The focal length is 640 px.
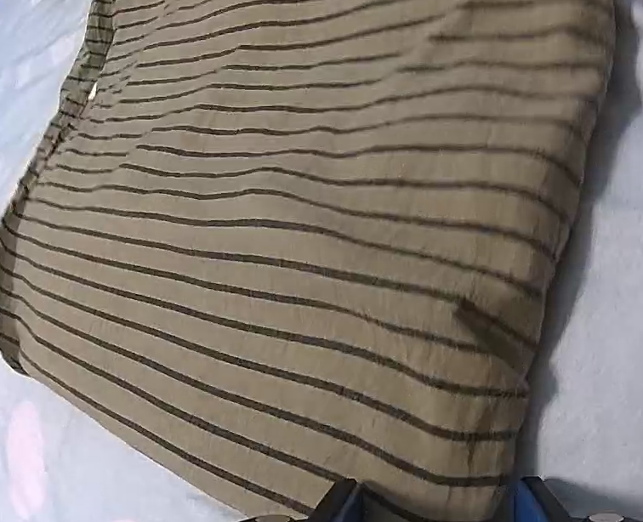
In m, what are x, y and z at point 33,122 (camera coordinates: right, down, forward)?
(-0.294, -0.144, 0.586)

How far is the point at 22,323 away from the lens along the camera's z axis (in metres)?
0.343

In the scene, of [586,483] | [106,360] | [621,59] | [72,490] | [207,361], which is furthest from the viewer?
[72,490]

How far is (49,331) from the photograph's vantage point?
310 mm

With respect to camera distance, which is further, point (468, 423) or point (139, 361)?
point (139, 361)

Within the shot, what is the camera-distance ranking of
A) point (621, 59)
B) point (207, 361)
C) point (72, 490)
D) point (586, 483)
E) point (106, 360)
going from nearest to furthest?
point (586, 483) → point (621, 59) → point (207, 361) → point (106, 360) → point (72, 490)

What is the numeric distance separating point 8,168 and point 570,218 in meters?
0.599

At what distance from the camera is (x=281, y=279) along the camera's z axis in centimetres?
20.0

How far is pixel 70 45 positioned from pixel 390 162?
526 mm

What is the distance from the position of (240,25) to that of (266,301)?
149 mm

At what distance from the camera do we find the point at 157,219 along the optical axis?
0.880 ft

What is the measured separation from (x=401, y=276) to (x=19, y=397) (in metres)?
0.322

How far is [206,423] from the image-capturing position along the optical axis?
0.678 feet

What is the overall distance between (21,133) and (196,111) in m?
0.417

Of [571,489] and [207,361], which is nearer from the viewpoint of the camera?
[571,489]

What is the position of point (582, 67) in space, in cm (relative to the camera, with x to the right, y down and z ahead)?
(7.1, -5.7, 16.3)

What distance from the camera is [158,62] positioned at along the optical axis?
337mm

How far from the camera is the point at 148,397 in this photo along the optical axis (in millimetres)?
233

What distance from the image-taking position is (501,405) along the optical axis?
142 mm

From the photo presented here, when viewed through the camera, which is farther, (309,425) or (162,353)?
(162,353)

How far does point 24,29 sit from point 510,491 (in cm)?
97.1

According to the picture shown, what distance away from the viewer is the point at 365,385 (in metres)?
0.164

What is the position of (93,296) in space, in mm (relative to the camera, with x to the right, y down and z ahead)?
(-107, 14, 284)
